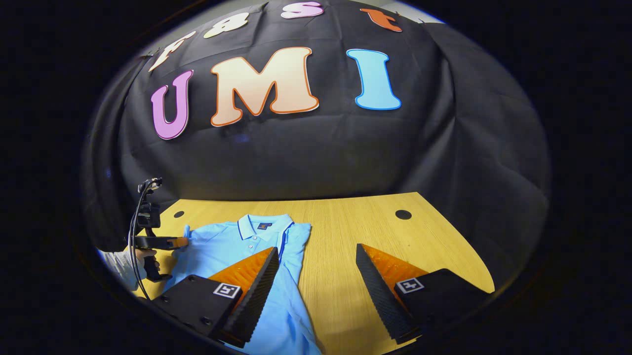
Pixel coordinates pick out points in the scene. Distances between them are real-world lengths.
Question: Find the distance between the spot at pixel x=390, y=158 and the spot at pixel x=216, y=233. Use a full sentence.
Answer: The 3D distance between the spot at pixel x=390, y=158 and the spot at pixel x=216, y=233 comes to 649 millimeters.

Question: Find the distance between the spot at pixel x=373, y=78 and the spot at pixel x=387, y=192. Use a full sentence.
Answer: The 3D distance between the spot at pixel x=373, y=78 and the spot at pixel x=387, y=192 comes to 496 millimeters.

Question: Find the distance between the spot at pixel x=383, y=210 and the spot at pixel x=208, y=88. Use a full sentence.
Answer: The 3D distance between the spot at pixel x=383, y=210 and the spot at pixel x=208, y=88 comes to 770 millimeters.

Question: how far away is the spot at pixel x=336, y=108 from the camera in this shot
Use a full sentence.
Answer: The camera depth at the spot at pixel x=336, y=108 is 442 millimeters.

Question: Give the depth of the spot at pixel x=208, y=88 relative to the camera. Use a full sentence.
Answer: The camera is separated from the spot at pixel x=208, y=88 by 345 millimeters.

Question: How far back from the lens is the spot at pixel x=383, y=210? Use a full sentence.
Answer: Judging by eye, the spot at pixel x=383, y=210 is 476 millimeters from the camera.

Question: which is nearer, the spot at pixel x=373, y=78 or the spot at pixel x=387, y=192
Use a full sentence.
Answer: In this photo, of the spot at pixel x=373, y=78 and the spot at pixel x=387, y=192, the one closer to the camera is the spot at pixel x=373, y=78.

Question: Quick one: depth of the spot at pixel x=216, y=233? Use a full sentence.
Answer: In camera coordinates, the spot at pixel x=216, y=233 has a depth of 382 millimeters.

